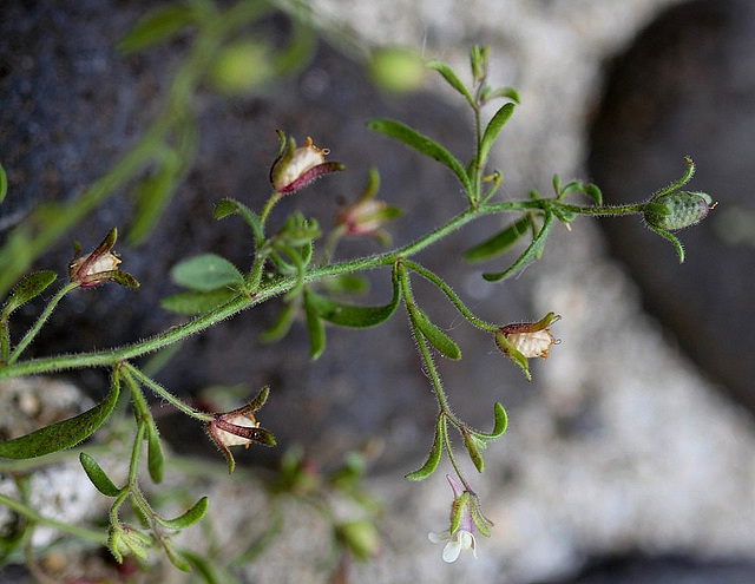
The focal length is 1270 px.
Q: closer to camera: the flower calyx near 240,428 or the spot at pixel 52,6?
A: The flower calyx near 240,428
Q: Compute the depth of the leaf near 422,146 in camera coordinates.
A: 122 millimeters
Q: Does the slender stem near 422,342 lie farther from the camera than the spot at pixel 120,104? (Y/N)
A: N
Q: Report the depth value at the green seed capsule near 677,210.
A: 106 millimeters
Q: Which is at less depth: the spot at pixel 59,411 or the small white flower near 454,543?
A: The small white flower near 454,543
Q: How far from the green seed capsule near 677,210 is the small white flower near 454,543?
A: 34 millimeters
